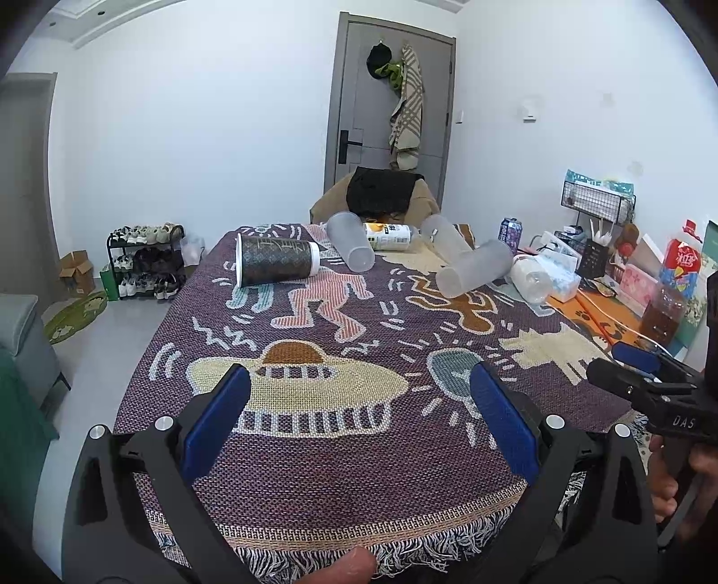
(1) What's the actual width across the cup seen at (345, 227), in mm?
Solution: 71 millimetres
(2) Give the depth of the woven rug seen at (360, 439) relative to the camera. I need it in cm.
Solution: 21 centimetres
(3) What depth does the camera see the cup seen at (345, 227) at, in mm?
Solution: 572 millimetres
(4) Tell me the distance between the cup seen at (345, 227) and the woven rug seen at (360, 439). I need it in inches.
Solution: 17 inches
